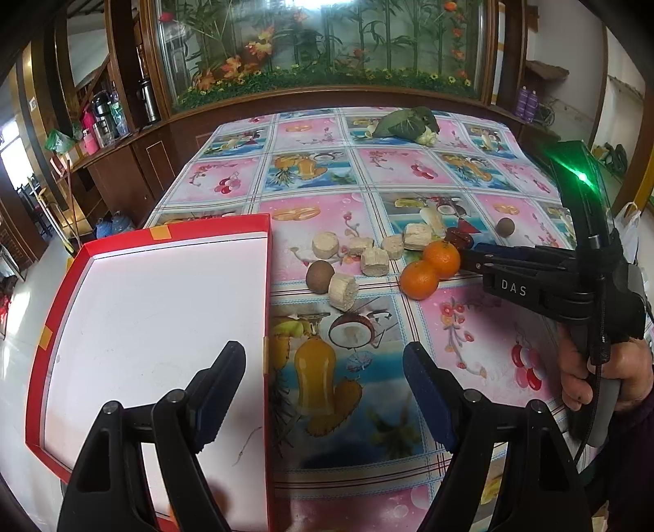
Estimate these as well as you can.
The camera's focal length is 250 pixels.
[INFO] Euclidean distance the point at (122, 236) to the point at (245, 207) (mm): 159
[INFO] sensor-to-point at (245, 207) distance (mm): 293
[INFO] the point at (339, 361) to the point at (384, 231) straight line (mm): 147
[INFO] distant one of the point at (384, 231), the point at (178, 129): point at (178, 129)
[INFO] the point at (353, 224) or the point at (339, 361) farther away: point at (353, 224)
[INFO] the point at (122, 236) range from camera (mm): 219
